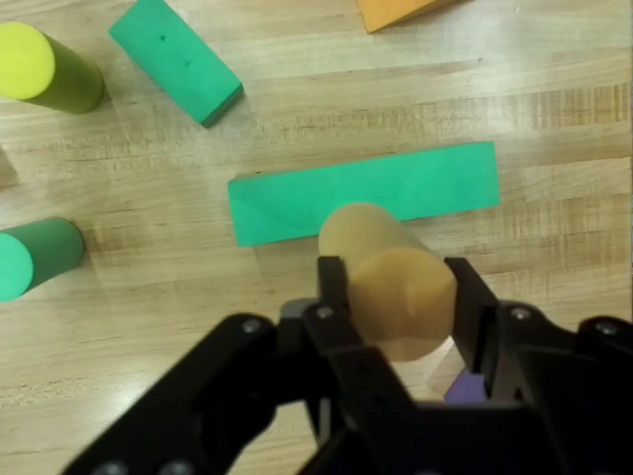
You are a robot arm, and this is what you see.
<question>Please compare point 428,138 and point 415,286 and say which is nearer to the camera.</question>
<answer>I'd say point 415,286.</answer>
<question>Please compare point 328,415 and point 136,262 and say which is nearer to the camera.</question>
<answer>I'd say point 328,415.</answer>
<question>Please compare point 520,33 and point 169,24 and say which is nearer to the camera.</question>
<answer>I'd say point 169,24.</answer>
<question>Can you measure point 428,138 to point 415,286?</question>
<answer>That's roughly 22.5 centimetres.</answer>
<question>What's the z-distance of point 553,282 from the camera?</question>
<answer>The camera is 37.0 centimetres from point 553,282.</answer>
